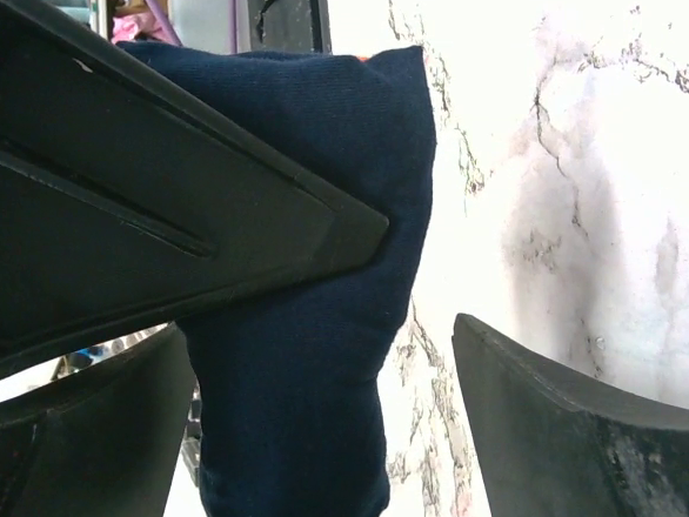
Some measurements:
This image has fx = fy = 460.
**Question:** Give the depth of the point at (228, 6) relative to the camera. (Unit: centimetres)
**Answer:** Roughly 50.0 cm.

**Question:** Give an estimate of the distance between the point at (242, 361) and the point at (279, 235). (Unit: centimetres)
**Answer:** Roughly 2.8 cm.

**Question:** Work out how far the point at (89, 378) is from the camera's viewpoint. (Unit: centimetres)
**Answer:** Roughly 9.4 cm.

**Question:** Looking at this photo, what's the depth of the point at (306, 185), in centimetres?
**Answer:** Roughly 9.3 cm.

